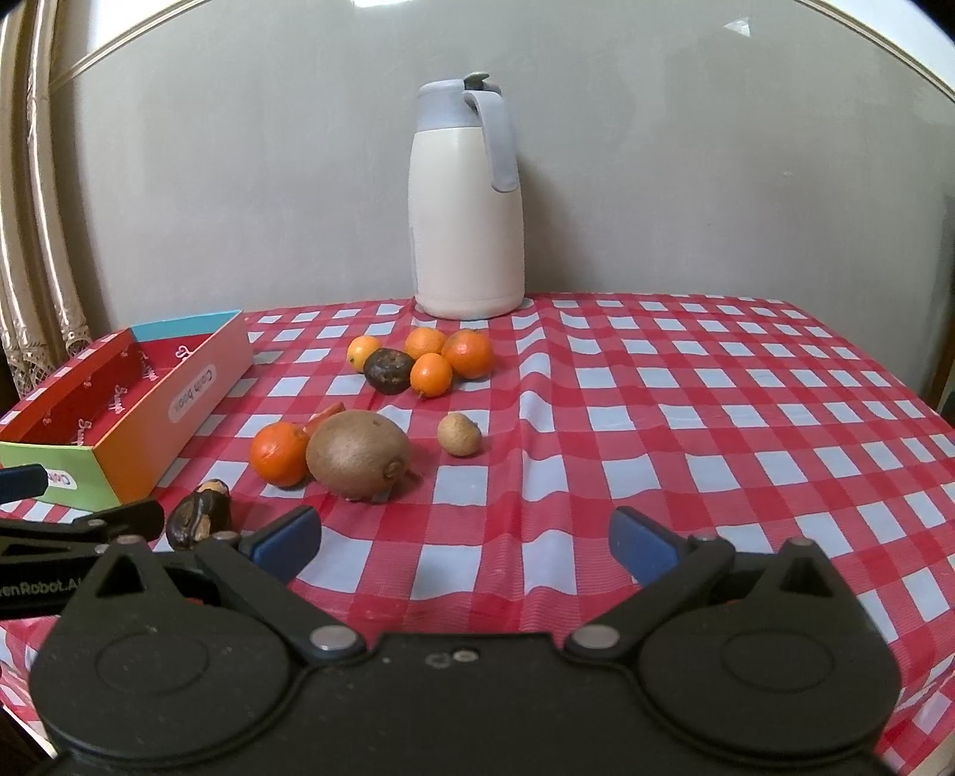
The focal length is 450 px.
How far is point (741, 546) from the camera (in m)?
0.19
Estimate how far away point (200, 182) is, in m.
0.53
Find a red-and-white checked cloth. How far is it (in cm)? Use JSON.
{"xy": [738, 418], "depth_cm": 28.6}
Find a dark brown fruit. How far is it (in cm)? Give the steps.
Pixel: (389, 368)
Edge pixels: (364, 366), (409, 376)
Span in pixels = sqrt((409 - 364)**2 + (376 - 366)**2) = 46 px
Actual span ~ 3.7 cm
Depth = focal length * actual span / span in pixels = 450 * 3.7 / 46 = 36.2 cm
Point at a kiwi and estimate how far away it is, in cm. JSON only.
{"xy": [356, 453], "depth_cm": 22.5}
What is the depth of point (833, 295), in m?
0.54
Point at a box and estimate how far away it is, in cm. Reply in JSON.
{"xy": [124, 451], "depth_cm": 22.2}
